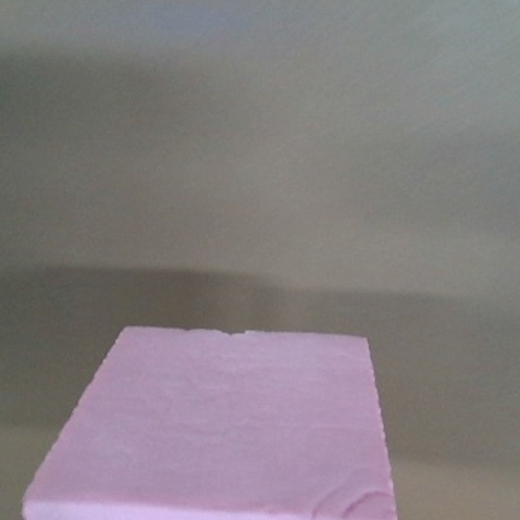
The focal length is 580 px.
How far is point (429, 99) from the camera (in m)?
0.182
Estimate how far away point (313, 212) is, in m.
0.198
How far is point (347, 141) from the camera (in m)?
0.188
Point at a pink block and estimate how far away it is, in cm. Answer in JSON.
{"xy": [209, 508], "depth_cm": 9.7}
